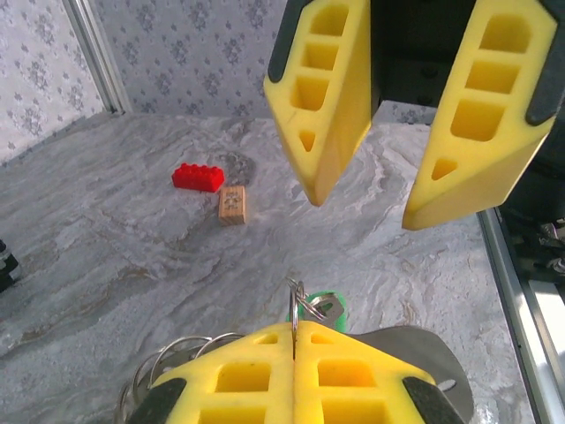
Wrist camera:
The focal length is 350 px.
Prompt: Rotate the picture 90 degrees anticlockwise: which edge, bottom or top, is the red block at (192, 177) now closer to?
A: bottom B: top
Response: A

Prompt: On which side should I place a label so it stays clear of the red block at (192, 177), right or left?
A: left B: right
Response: B

